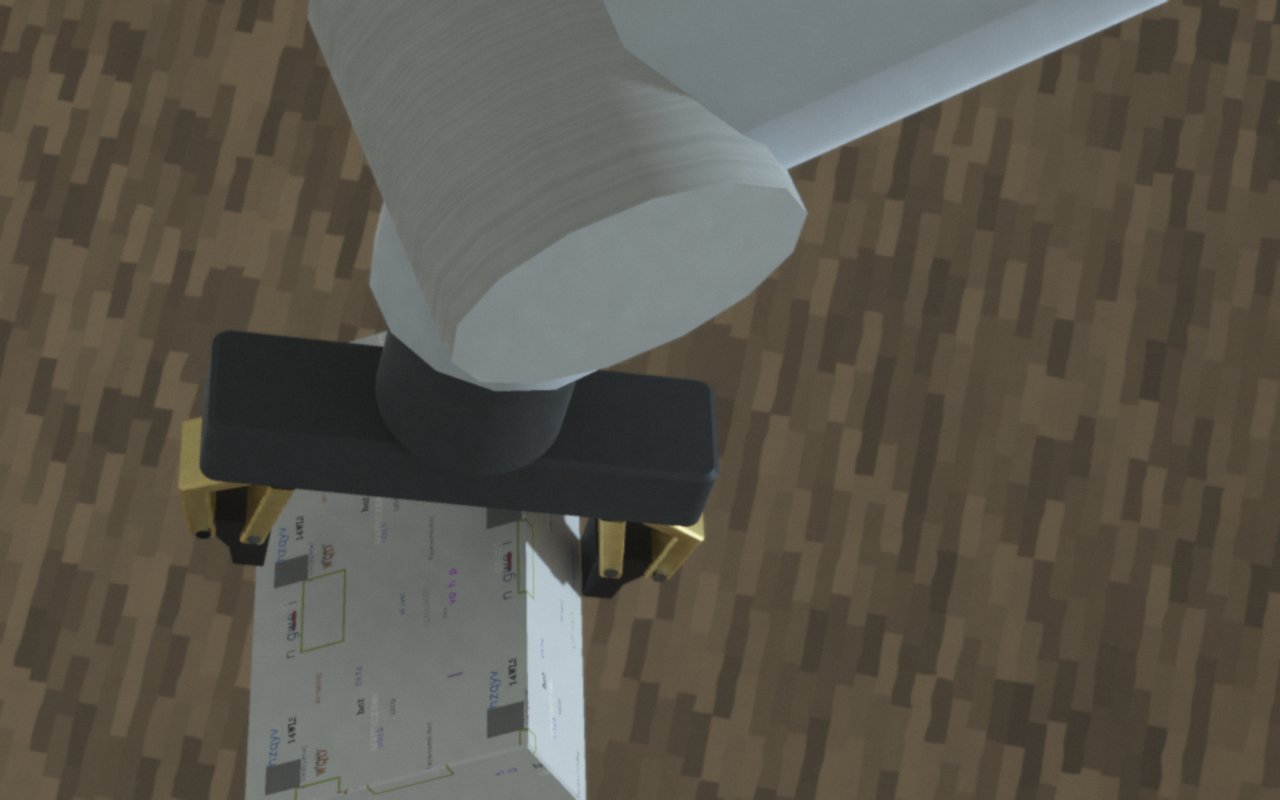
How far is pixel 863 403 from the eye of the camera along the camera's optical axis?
7.663 ft

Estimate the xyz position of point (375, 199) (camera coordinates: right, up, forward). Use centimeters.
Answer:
(-20.0, 15.2, 242.5)

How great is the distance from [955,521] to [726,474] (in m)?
0.169

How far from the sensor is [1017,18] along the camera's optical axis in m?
0.768

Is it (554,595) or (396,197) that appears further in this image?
(554,595)

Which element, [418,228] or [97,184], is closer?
[418,228]

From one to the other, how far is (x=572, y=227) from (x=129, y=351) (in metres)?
1.687

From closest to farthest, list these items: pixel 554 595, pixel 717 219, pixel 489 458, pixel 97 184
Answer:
pixel 717 219
pixel 489 458
pixel 554 595
pixel 97 184

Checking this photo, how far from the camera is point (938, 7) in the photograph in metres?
0.765

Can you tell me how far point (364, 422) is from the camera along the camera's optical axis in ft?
2.968

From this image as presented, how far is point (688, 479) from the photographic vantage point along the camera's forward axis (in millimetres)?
919

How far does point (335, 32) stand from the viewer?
31.80 inches

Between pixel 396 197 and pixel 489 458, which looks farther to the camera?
pixel 489 458

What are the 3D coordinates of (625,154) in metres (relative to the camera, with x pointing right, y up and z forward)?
(-0.003, 0.058, 0.762)

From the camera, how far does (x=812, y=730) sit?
7.418 ft

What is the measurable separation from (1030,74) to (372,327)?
1.733ft

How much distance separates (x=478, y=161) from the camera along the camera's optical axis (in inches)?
30.37

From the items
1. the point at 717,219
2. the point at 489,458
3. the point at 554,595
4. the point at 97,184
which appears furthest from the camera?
the point at 97,184

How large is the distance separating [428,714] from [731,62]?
0.813 ft

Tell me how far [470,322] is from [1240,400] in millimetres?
1600

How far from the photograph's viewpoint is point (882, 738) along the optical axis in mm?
2254

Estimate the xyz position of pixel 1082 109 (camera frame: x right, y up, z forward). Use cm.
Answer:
(33.0, 21.7, 239.4)

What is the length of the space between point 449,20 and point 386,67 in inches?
0.88
